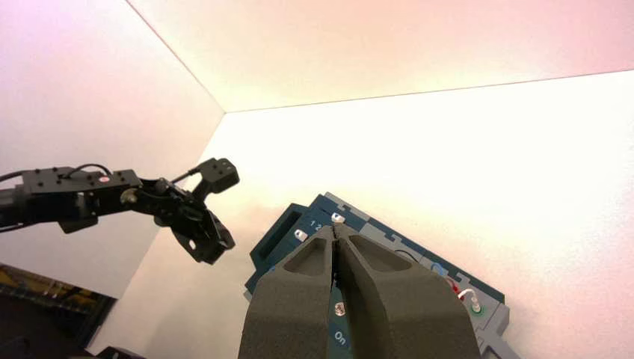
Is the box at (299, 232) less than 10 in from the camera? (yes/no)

no

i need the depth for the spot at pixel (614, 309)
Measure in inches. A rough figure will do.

around 15 in

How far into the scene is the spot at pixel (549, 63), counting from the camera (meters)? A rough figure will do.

around 0.56 m

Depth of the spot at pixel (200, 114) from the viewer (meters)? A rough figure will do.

around 0.96 m

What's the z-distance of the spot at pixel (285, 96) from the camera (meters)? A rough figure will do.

around 0.87 m

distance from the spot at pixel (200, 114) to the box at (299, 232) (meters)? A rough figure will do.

around 0.61 m

